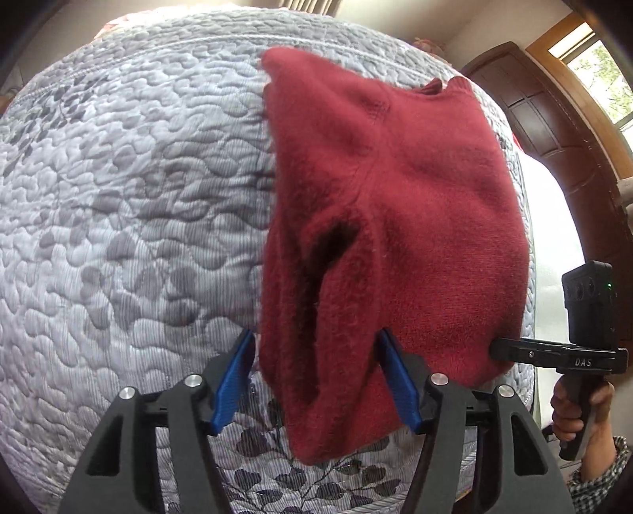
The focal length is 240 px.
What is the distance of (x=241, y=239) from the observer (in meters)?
0.157

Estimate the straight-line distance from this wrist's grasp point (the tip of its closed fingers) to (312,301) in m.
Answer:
0.019

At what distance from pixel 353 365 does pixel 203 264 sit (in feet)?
0.359

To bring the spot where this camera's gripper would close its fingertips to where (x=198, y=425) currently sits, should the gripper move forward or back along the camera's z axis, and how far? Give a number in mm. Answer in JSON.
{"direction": "back", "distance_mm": 78}

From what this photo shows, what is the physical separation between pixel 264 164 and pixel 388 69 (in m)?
0.244

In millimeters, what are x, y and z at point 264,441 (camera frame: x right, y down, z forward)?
(-36, 118, 134)

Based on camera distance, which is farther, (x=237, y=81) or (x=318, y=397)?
(x=237, y=81)

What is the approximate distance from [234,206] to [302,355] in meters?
0.110

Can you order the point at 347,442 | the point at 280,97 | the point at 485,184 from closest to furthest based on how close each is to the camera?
the point at 347,442
the point at 280,97
the point at 485,184

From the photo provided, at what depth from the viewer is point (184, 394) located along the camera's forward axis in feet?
0.204

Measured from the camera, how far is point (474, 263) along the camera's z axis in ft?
0.479

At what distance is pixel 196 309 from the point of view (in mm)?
138

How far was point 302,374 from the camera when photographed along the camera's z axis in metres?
0.124

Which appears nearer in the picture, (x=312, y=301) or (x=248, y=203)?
(x=312, y=301)

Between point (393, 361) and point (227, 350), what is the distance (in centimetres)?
10.2

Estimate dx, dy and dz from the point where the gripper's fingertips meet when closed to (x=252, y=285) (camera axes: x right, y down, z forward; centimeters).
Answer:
(-4.1, -2.5, 2.4)

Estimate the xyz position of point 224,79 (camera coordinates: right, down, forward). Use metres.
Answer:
(-0.096, -0.199, 0.180)

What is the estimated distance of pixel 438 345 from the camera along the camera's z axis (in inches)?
5.48

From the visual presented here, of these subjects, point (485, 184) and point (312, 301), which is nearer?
point (312, 301)

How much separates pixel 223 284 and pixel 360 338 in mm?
91

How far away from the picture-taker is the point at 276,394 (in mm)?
143

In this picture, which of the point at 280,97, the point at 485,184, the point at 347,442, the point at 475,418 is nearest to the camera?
the point at 475,418

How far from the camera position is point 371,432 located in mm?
116

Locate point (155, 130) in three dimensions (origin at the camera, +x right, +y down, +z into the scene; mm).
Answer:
(-144, -125, 154)

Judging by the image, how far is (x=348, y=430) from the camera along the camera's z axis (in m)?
0.111

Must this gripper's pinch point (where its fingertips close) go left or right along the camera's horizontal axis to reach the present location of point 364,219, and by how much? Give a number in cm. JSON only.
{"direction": "right", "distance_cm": 2.4}
